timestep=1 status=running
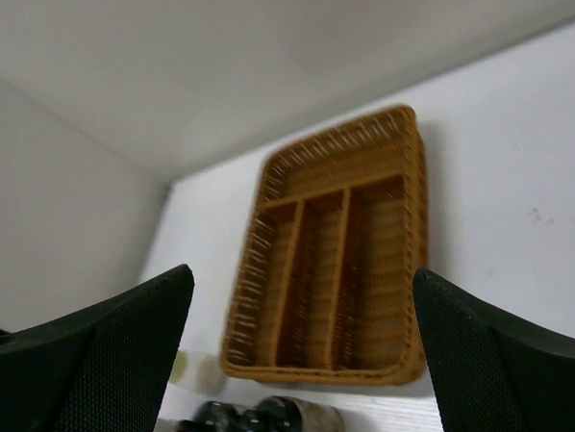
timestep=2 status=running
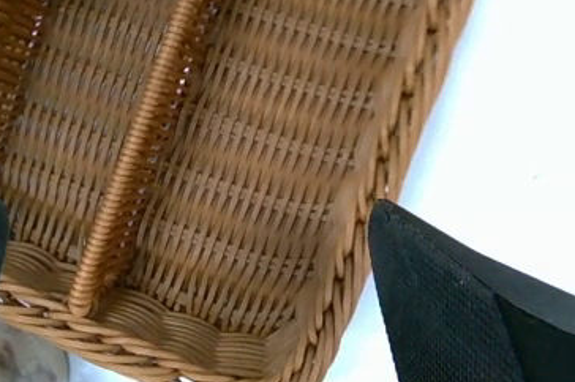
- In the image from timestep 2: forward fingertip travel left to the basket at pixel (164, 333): 0.03 m.
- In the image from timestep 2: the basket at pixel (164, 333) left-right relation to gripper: Left.
